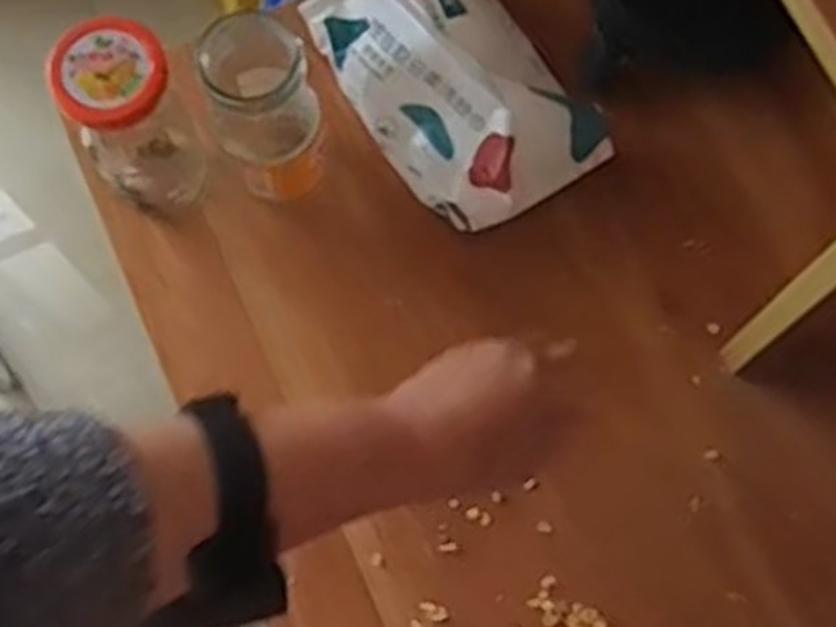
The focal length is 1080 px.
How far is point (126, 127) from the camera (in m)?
0.57
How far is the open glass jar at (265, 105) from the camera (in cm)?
59.5
